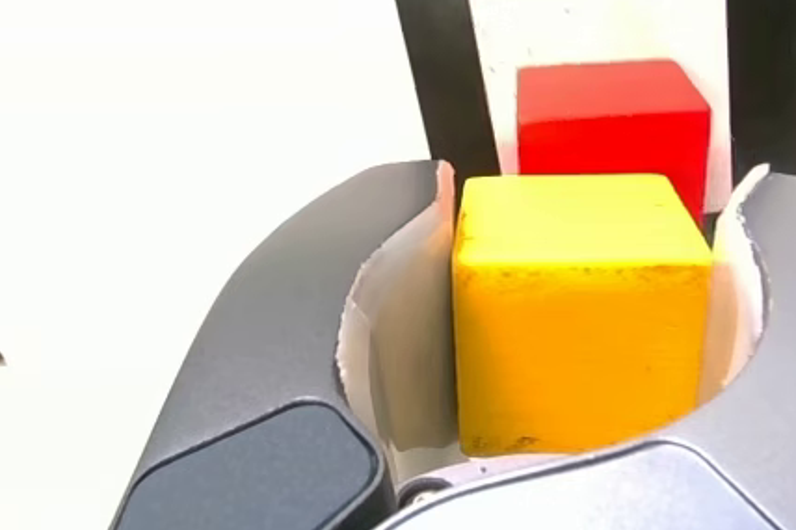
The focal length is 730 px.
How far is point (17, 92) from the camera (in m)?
0.201
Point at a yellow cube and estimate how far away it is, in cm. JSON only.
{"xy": [579, 268], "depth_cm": 10.5}
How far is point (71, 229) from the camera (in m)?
0.220
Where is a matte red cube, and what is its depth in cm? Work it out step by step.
Pixel: (592, 116)
Opposite edges: (517, 141), (707, 141)
Span in the image = 707 - 517 = 190 px
Actual span ≈ 4.0 cm
Depth = focal length × actual span / span in the image = 730 × 4.0 / 190 = 15.4 cm
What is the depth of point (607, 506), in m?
0.057
